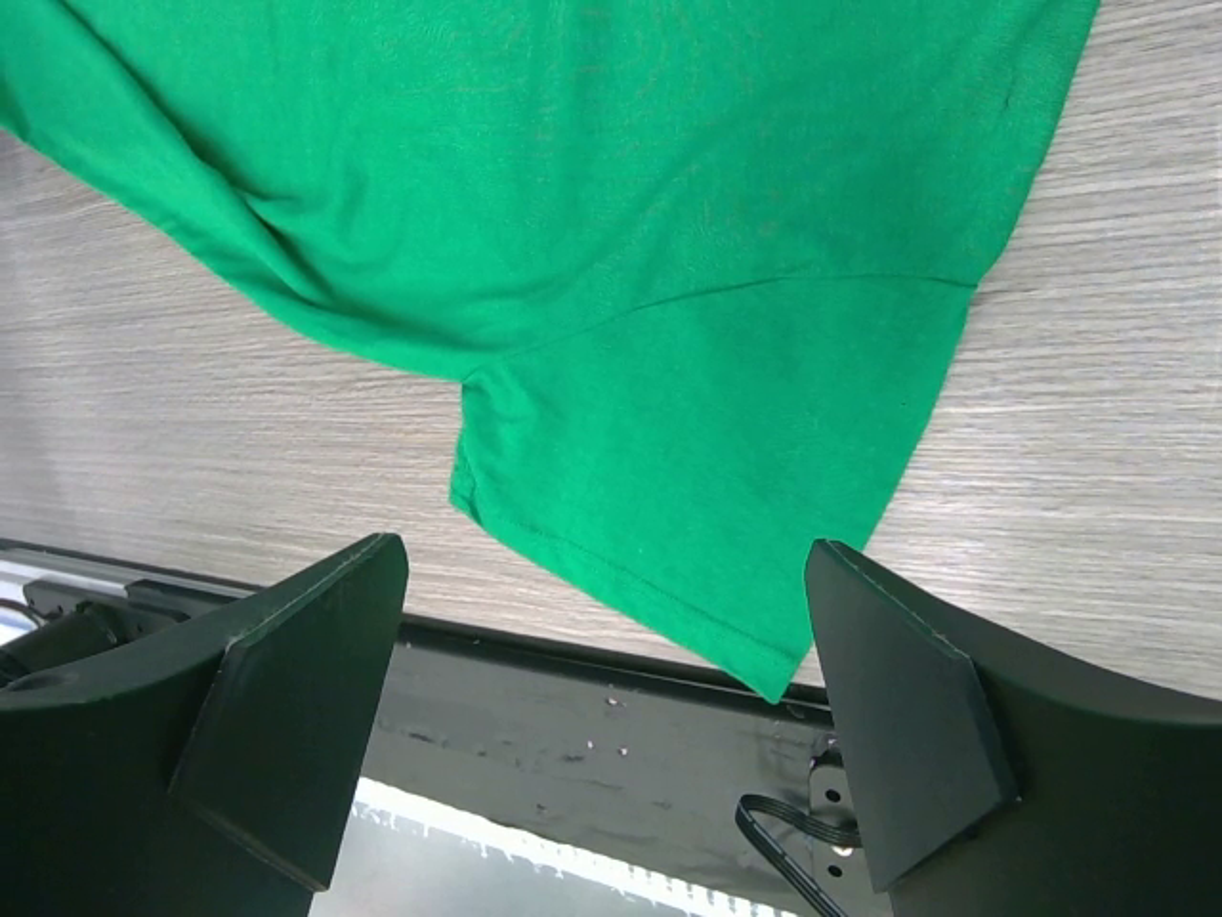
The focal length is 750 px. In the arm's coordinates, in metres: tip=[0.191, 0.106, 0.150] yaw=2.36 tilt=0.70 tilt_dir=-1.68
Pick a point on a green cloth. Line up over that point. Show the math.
Green cloth: pixel (690, 237)
Going straight down, the gripper lands at: (785, 393)
Offset right in the picture: about -0.037 m
Offset up in the picture: about 0.052 m
Picture right, in the arm's axes = (cos(yaw), sin(yaw)) = (cos(2.36), sin(2.36)) = (-0.710, 0.704)
Picture up, in the arm's axes = (-sin(yaw), cos(yaw)) = (-0.704, -0.710)
Move = offset right * picture right + offset up * picture up = -0.037 * (-0.710, 0.704) + 0.052 * (-0.704, -0.710) = (-0.010, -0.063) m
Target = tip + move = (0.191, 0.106) + (-0.010, -0.063) = (0.181, 0.043) m
Length of the move = sqrt((-0.010)^2 + (-0.063)^2) = 0.064 m
Lined up already (within 0.02 m)? 0.064 >= 0.02, so no
